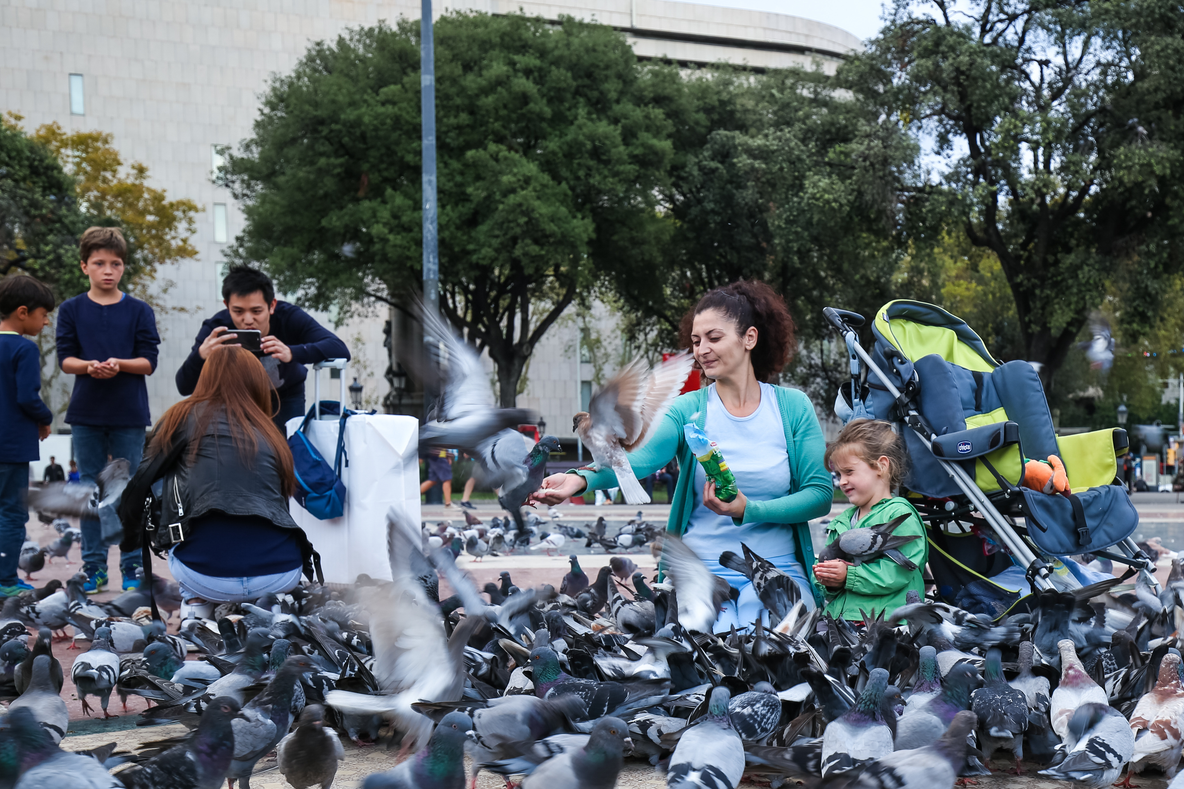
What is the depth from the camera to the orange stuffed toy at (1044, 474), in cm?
537.9
